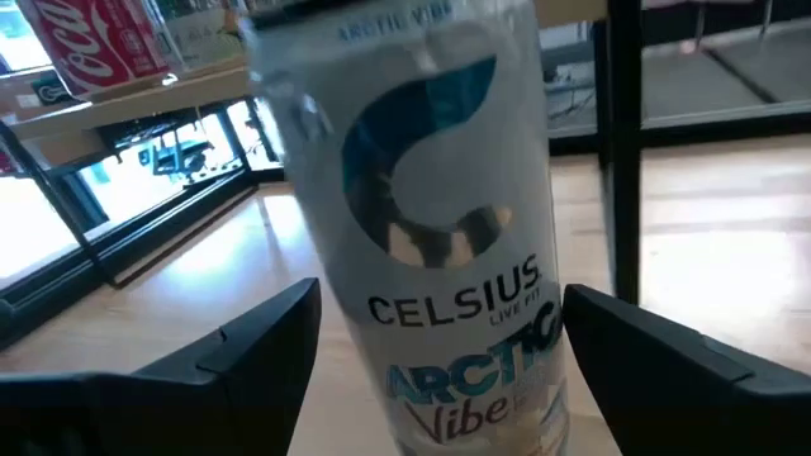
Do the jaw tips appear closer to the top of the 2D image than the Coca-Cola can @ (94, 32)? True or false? false
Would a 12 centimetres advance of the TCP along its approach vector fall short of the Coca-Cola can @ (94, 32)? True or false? true
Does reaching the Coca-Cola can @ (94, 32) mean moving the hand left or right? left
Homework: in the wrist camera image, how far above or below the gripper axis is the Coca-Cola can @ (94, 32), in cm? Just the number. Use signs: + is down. -8.2
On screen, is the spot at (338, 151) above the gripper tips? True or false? true
